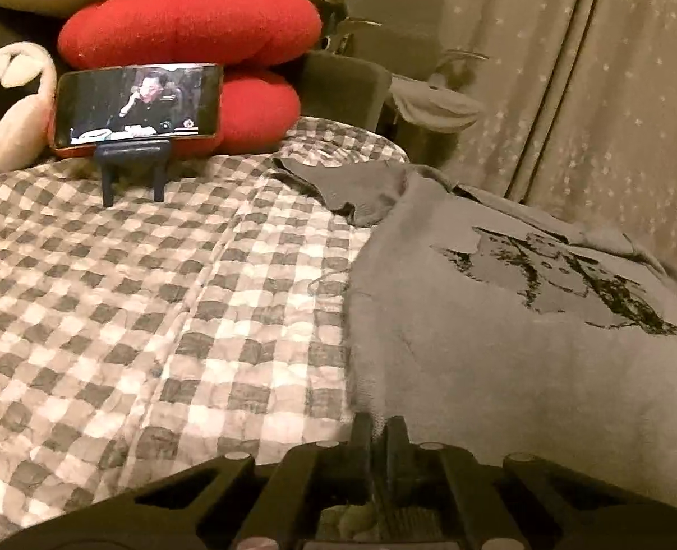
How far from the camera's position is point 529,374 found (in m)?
0.223

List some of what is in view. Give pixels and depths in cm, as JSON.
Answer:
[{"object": "phone", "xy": [136, 106], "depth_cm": 33.9}, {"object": "darker grey garment", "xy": [341, 185], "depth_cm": 41.2}, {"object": "grey T-shirt", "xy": [533, 331], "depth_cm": 26.1}, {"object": "checked bedspread", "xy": [94, 303], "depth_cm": 24.0}]

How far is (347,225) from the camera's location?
0.350 m

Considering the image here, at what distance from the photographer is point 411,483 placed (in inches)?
3.45

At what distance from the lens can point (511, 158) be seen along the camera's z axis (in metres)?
1.837

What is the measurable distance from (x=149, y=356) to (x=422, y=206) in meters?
0.289

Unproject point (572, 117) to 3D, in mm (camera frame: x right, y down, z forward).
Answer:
(1071, -781, 1647)

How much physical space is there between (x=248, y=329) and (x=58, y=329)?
0.414 feet

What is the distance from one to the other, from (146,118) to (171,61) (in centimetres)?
13.6

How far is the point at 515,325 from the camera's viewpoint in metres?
0.264

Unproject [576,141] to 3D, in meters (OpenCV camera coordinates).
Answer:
(1.120, -0.681, 1.707)

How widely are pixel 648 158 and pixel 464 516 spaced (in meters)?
2.268

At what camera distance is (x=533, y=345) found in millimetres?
248

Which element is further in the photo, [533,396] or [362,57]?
[362,57]

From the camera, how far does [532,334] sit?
0.258m

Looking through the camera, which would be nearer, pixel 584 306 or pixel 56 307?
pixel 56 307

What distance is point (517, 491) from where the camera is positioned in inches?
2.87

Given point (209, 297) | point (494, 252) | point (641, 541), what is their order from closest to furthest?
point (641, 541) → point (209, 297) → point (494, 252)
